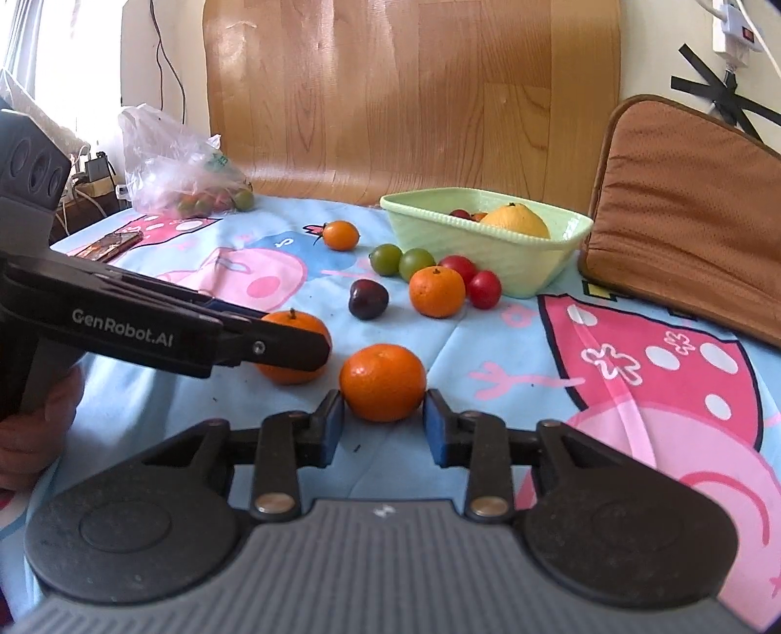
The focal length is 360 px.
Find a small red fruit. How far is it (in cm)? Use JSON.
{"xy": [483, 291], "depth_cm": 25.0}
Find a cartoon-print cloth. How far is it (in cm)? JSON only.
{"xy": [684, 395], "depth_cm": 16.3}
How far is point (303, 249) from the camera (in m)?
0.356
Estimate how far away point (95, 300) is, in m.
0.082
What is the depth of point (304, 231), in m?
0.412
